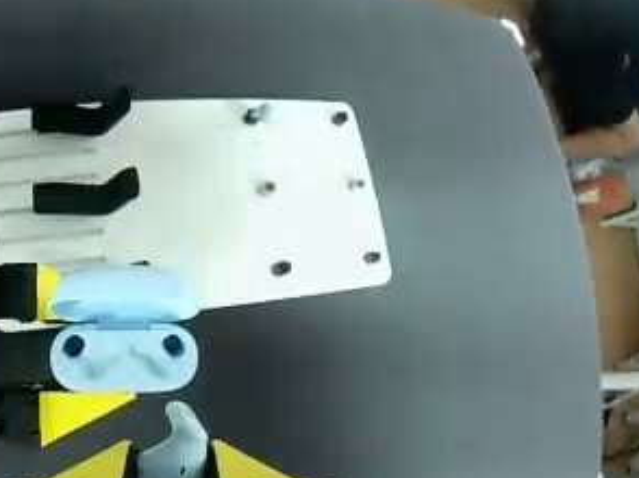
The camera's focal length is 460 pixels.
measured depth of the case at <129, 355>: 5 inches
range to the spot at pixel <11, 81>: 11 inches
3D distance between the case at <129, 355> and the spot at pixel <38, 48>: 12 inches
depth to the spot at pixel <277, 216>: 13 inches
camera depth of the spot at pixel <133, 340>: 5 inches
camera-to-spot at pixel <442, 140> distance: 18 inches
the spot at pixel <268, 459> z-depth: 12 inches
